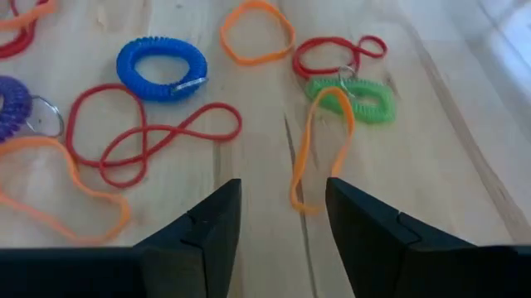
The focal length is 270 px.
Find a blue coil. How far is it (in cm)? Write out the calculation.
Location: (144, 46)
Opposite edges: (116, 65), (206, 73)
Size in pixels = sqrt((206 - 116)^2 + (73 - 65)^2) = 90 px
Actual size: about 5.4 cm
Depth = focal length * actual size / size in pixels = 270 * 5.4 / 90 = 16.2 cm
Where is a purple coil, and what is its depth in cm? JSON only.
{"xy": [15, 111], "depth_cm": 13.2}
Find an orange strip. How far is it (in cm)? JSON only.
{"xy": [301, 207], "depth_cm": 14.1}
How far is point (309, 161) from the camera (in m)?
0.155
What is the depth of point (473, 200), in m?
0.160
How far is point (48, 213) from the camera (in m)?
0.122
